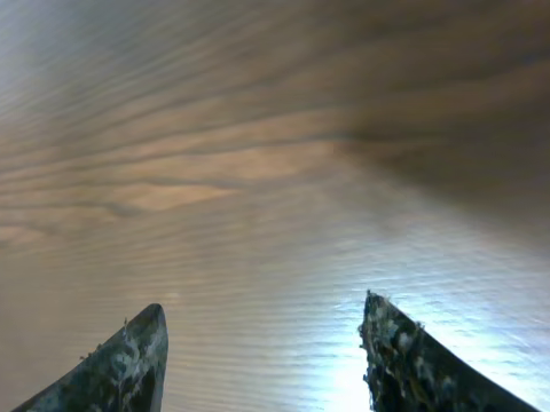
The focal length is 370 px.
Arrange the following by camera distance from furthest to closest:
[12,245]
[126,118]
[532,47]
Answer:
[12,245] > [126,118] > [532,47]

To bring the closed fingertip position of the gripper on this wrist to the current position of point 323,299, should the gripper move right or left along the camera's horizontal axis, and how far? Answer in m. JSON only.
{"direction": "right", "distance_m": 0.028}

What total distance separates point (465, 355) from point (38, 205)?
0.307 metres

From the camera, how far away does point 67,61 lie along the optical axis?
267mm

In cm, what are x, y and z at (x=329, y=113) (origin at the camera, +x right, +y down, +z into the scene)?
(2.5, -4.3, 17.6)

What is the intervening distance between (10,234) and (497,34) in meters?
0.367

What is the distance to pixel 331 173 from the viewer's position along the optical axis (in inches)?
6.93

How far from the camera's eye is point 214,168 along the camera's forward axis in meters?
0.207

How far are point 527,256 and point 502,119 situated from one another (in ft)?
0.172

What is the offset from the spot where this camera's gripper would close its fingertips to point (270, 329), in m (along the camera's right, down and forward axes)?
(0.003, 0.030, 0.099)

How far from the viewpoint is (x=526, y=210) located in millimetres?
142

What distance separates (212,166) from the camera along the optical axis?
0.683 ft

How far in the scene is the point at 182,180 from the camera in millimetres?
218

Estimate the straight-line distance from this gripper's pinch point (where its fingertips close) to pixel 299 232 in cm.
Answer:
9.4

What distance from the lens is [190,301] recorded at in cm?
21.8

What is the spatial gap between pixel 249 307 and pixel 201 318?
0.114 ft

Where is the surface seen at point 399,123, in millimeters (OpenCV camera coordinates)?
(53, -36, 162)

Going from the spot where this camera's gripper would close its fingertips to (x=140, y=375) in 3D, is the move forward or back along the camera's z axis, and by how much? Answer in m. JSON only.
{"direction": "back", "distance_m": 0.023}

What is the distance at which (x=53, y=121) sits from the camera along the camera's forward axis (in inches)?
10.90

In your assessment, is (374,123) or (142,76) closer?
(374,123)

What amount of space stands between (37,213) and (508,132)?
0.318 m

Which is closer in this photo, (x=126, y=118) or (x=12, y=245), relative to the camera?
(x=126, y=118)

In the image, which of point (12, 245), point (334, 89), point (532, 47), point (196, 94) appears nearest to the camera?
point (532, 47)

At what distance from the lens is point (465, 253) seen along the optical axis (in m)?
0.151

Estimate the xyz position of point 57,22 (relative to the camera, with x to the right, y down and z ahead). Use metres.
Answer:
(-0.165, -0.140, 0.271)

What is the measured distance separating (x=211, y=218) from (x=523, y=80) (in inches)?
6.07

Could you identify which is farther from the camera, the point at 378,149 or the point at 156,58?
the point at 156,58
